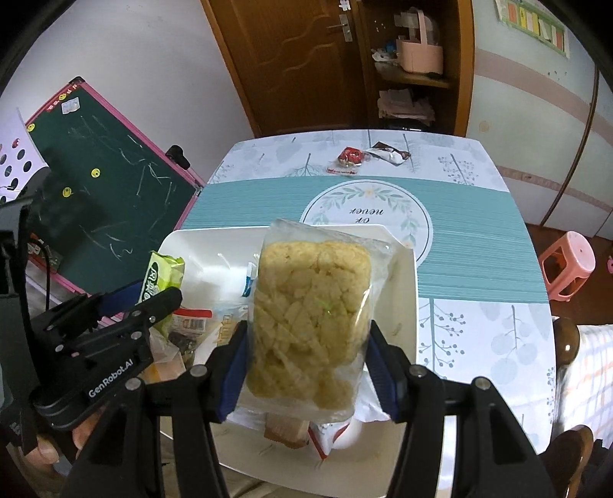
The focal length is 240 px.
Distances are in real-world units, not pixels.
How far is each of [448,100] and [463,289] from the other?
2.877ft

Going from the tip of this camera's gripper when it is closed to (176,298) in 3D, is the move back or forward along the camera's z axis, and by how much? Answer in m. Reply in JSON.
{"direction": "forward", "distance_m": 0.027}

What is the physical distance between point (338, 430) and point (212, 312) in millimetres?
192

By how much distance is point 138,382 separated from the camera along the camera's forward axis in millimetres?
61

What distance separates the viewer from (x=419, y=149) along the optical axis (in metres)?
0.406

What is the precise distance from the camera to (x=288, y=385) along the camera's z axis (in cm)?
9.8

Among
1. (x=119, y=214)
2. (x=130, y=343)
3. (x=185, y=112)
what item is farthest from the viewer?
(x=185, y=112)

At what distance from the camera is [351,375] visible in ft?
0.319

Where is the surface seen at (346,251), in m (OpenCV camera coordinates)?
(0.018, -0.006, 0.105)

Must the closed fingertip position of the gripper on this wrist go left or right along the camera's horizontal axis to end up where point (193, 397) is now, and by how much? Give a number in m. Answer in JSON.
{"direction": "left", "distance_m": 0.038}

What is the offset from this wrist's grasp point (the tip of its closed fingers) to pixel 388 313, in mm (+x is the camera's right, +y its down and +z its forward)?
(90, 19, 118)

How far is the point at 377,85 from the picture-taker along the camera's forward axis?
1.052 metres

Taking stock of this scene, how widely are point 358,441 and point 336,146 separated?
51.0 cm

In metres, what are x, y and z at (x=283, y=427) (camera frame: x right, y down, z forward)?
(-0.020, 0.143, 0.168)

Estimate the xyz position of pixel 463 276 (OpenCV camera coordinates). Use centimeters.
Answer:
(20.2, 1.6, 25.3)

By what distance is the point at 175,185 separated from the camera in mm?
630

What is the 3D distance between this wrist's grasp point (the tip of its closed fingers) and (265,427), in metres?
0.127

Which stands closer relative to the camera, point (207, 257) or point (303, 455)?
point (303, 455)

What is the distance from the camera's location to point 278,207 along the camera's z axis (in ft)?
1.264

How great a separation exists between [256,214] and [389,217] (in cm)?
21.6

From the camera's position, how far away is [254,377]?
0.102 meters

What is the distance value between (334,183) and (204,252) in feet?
0.799

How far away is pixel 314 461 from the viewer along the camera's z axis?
179mm

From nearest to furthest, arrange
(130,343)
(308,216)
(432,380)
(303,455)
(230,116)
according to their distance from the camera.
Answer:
(432,380) → (130,343) → (303,455) → (308,216) → (230,116)

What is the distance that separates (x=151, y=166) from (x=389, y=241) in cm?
70.4

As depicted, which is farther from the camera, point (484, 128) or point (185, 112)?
point (185, 112)

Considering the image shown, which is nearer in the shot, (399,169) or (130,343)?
(130,343)
